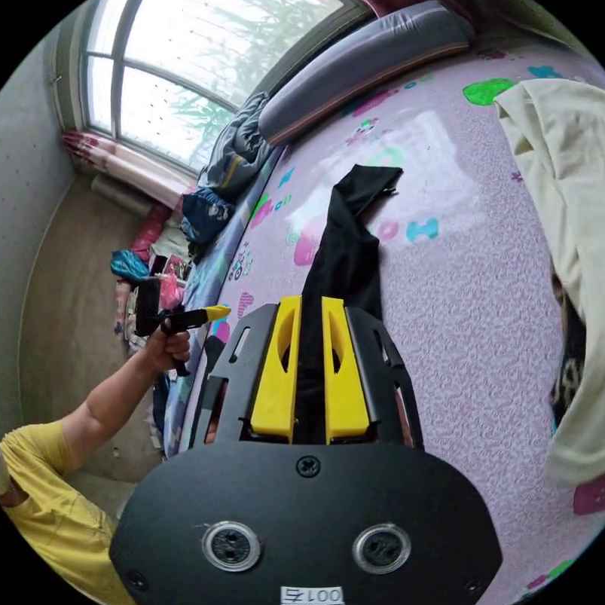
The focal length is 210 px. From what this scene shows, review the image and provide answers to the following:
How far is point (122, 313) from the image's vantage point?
1.794 meters

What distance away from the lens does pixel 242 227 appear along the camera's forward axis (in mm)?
885

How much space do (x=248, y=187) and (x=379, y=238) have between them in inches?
34.63

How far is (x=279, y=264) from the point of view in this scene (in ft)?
1.795

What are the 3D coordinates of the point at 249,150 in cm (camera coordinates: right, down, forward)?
(-26.3, -73.8, 86.1)

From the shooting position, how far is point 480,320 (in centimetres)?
18.1

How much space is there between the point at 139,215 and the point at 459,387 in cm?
317.3

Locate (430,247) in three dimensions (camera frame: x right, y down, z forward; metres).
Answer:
(0.175, -0.075, 0.254)

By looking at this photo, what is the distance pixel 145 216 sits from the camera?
6.897ft

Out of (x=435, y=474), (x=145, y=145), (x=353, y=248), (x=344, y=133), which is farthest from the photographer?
(x=145, y=145)

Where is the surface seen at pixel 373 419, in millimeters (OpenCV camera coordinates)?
(23, 37, 60)

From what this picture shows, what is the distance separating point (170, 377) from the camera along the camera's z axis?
0.902m

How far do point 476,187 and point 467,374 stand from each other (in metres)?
0.254

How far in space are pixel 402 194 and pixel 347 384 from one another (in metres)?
0.362

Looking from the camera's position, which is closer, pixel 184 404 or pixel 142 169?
pixel 184 404

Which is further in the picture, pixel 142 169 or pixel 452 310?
pixel 142 169

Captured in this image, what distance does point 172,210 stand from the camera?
6.572 ft

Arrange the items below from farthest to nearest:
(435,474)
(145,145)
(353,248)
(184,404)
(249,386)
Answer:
(145,145) → (184,404) → (353,248) → (249,386) → (435,474)

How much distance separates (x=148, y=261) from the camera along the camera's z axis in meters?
1.969

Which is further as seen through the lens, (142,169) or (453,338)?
(142,169)

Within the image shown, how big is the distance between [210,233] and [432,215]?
3.493ft

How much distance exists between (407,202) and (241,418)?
370mm

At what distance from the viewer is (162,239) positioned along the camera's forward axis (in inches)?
77.73
